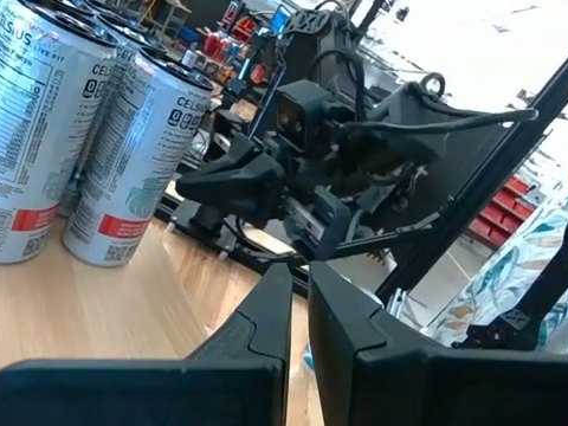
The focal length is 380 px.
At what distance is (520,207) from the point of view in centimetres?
606.4

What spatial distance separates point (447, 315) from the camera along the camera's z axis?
9.515 feet

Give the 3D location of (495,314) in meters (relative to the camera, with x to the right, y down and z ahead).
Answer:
(1.263, 0.608, 2.361)

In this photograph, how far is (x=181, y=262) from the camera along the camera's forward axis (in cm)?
61.2

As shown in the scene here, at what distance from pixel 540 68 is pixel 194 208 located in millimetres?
4619

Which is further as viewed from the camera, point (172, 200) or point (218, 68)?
point (218, 68)

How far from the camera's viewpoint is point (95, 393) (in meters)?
0.035

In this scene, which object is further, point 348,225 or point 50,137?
point 348,225

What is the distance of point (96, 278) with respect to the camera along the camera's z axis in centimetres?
27.4

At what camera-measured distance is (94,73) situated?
201 mm

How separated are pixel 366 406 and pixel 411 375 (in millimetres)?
18

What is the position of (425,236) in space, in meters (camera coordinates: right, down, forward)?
(0.248, 0.041, 0.692)

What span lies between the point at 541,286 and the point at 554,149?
4853 mm

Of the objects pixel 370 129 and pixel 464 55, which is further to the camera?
pixel 464 55

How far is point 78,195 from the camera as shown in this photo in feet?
0.871

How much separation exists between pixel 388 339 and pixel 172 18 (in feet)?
18.504

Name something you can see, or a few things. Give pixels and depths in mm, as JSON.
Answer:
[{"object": "cans", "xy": [58, 131], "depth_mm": 206}]

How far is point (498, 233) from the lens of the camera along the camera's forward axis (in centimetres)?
625.5
